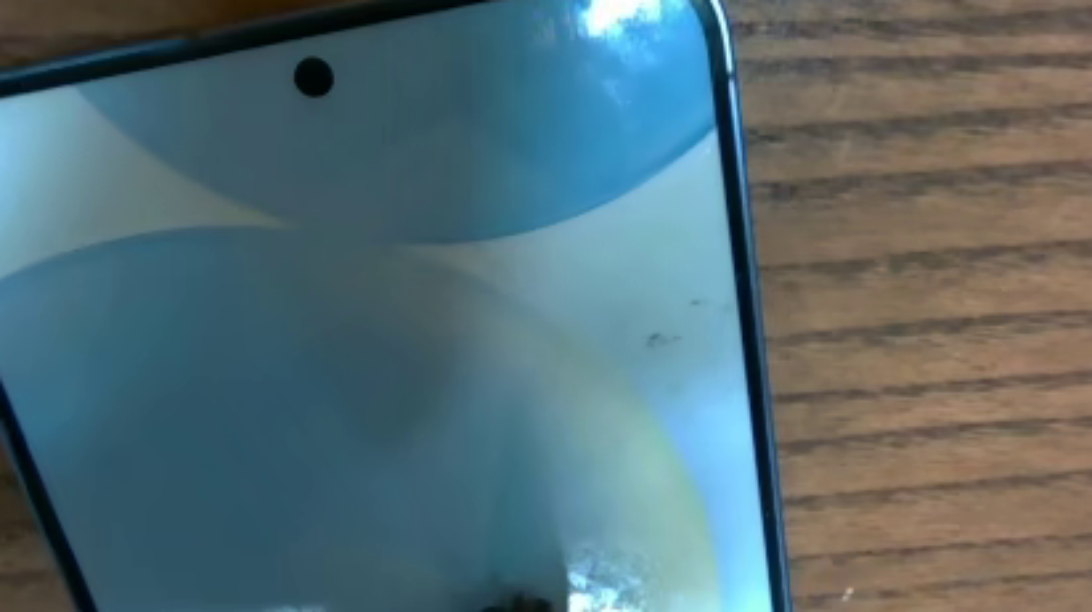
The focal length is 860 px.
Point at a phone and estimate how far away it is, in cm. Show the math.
Pixel: (337, 242)
Opposite edges: (12, 459), (764, 379)
Span in the image = sqrt((764 - 12)^2 + (459 - 379)^2) = 756 px
Real span: about 7.5 cm
Distance = focal length * real span / span in the image = 860 * 7.5 / 756 = 8.5 cm
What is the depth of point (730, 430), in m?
0.09
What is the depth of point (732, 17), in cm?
8.8
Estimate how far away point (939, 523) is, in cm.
11.0
